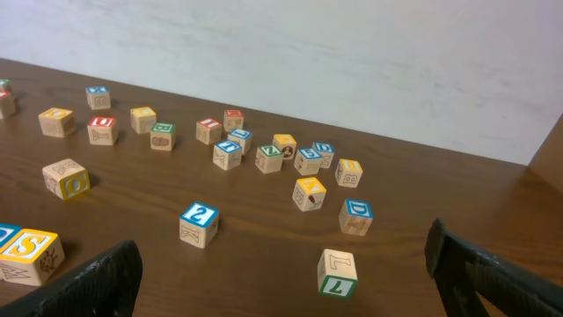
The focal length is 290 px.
<question>Give the lateral move that would center the gripper on the cube at (x=200, y=217). Give it in mm.</question>
<answer>80 millimetres to the left</answer>
<question>Checking: how far is the cube at (x=200, y=217) from my camera right now, in mm?</question>
<answer>287 millimetres</answer>
